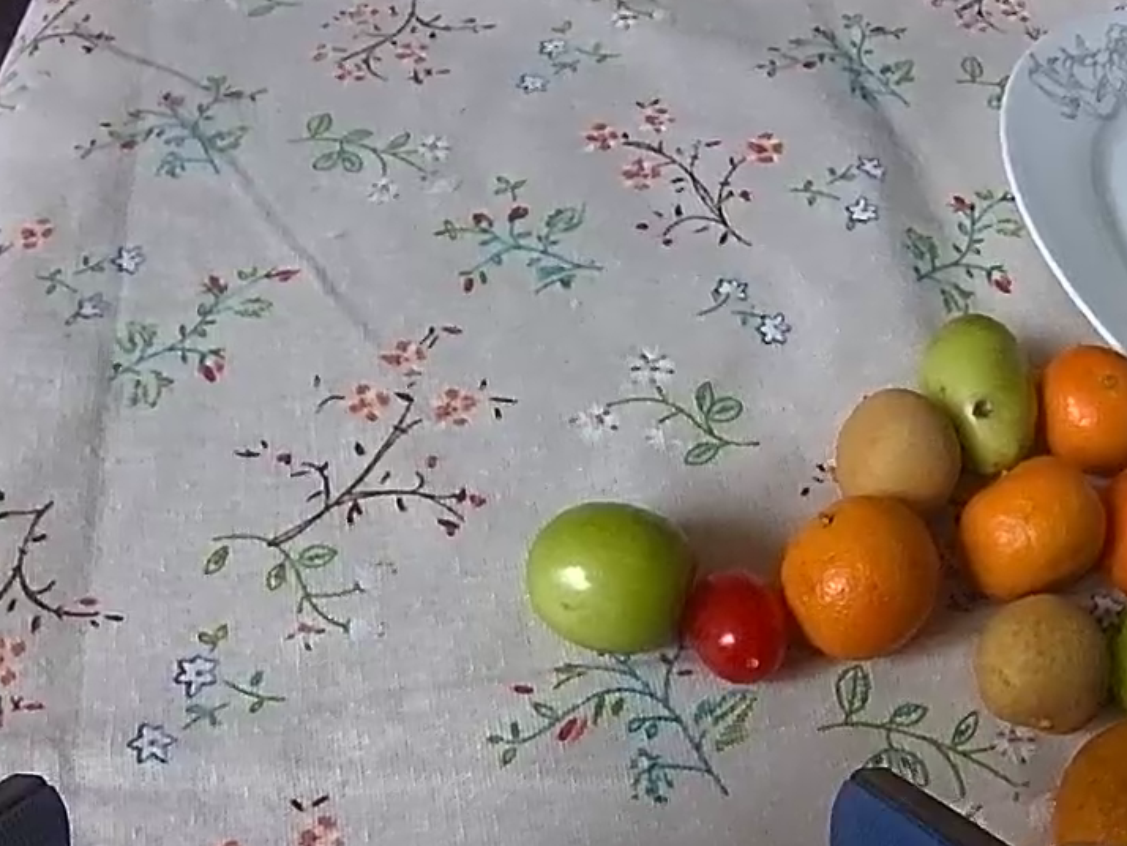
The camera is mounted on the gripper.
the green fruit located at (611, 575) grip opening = 30mm
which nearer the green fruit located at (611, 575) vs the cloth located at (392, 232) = the green fruit
